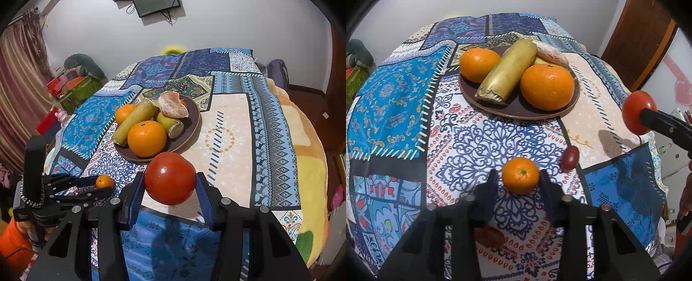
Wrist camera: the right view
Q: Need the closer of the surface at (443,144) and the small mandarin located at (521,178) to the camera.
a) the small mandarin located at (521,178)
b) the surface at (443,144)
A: a
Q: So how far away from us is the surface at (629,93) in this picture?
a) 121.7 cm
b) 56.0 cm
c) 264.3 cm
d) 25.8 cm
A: d
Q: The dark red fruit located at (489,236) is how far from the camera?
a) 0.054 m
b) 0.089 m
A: b
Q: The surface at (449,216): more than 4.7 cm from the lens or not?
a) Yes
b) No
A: a
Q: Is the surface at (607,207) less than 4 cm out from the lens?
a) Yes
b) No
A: b
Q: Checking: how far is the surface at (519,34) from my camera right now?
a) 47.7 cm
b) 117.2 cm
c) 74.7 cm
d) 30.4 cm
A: d
